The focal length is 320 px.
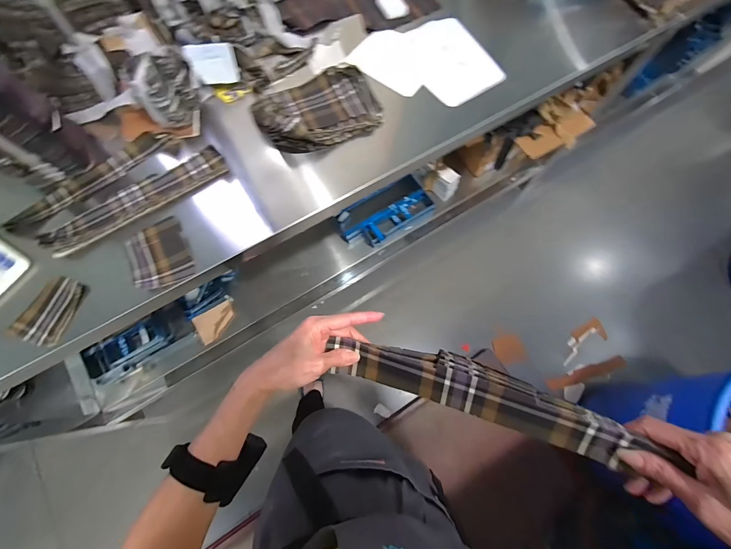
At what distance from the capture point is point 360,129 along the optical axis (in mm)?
689

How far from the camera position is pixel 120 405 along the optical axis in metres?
1.137

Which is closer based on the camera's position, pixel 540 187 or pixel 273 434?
pixel 273 434

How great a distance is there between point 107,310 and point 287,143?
54.5 centimetres

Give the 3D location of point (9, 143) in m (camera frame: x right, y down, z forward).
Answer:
(-0.627, -0.230, 0.562)

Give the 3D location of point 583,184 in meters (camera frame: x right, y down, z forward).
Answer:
(1.085, -0.446, 1.588)

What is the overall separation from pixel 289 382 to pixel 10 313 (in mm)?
663

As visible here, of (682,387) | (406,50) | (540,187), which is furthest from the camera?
(540,187)

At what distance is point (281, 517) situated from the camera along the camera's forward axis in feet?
1.303

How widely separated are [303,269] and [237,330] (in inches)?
13.04

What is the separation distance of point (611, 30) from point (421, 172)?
35.31 inches

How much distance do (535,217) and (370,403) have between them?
1.378 metres

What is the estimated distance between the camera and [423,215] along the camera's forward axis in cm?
123.9

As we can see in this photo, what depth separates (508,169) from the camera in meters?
1.326

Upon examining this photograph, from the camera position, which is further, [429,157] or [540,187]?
[540,187]

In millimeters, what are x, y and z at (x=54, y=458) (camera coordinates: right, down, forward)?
(-1190, 704, 1220)

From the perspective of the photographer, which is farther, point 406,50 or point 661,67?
point 661,67

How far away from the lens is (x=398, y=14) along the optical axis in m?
0.793

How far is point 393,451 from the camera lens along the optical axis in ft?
2.635

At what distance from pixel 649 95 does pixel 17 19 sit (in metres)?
1.931

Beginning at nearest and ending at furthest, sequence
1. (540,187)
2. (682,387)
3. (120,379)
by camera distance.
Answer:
1. (682,387)
2. (120,379)
3. (540,187)

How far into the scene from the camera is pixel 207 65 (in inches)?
26.65

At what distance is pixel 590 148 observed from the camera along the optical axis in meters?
1.482
